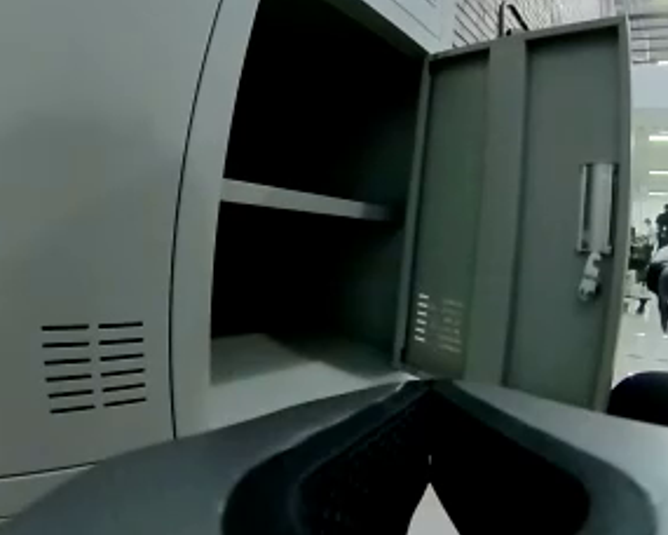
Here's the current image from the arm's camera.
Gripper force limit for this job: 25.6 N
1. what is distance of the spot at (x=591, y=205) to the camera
That's 28cm.
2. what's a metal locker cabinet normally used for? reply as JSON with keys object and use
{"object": "metal locker cabinet", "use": "storing belongings, files or supplies"}
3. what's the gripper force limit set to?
25.6 N
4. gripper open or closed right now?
Closed, or nearly so
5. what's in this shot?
A wrist or gripper camera view of a grey metal cabinet with one compartment open, showing a shelf inside, and dark gripper fingers in the foreground.
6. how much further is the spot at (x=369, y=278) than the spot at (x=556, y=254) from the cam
The spot at (x=369, y=278) is farther by 23cm.
